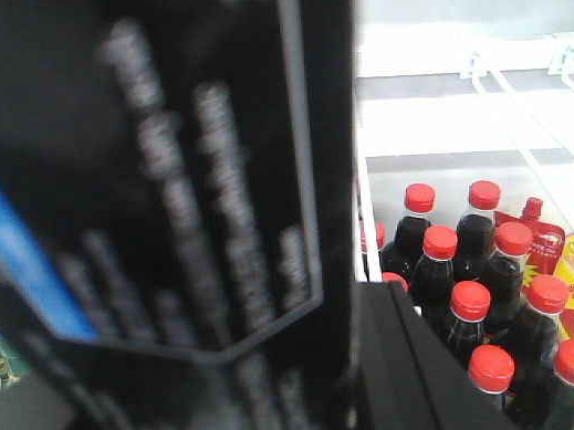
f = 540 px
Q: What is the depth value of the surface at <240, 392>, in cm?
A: Approximately 6 cm.
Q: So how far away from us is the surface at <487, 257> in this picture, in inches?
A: About 23 in.
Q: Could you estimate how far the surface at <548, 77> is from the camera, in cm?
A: About 57 cm.
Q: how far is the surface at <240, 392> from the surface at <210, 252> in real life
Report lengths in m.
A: My estimate is 0.02 m.
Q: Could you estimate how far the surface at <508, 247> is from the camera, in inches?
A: Looks like 21 in.
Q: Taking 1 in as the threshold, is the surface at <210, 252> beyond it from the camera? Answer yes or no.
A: Yes
